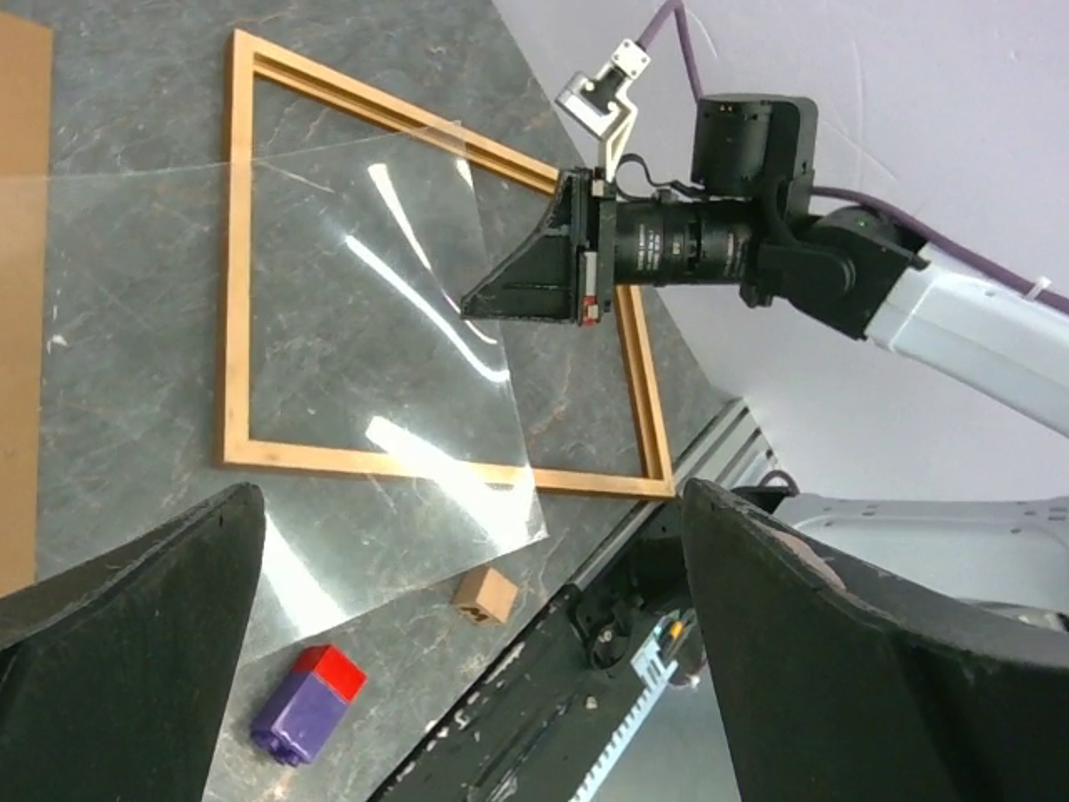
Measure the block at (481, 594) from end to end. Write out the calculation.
Real size ≈ 4.2 cm
Edges: (459, 583), (511, 609)
Size in pixels = √((511 − 459)² + (609 − 583)²) = 58 px
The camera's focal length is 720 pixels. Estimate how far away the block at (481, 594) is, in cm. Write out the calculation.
Depth = focal length × real size / size in pixels = 720 × 4.2 / 58 = 52.1 cm
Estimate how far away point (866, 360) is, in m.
0.756
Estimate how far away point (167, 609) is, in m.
0.101
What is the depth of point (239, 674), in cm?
41.9
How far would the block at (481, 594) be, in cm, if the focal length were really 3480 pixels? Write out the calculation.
Depth = focal length × real size / size in pixels = 3480 × 4.2 / 58 = 252.0 cm
